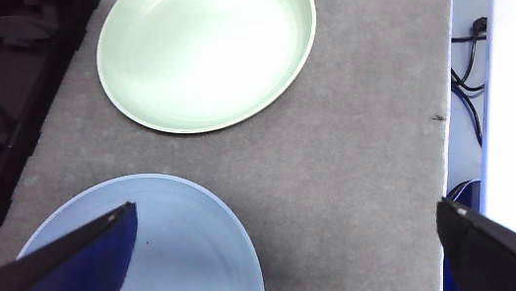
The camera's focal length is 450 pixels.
- forward distance from the jaw tips along the approach axis to the green plate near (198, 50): 302 mm.
- end effector lateral offset to the green plate: Left: 84 mm.
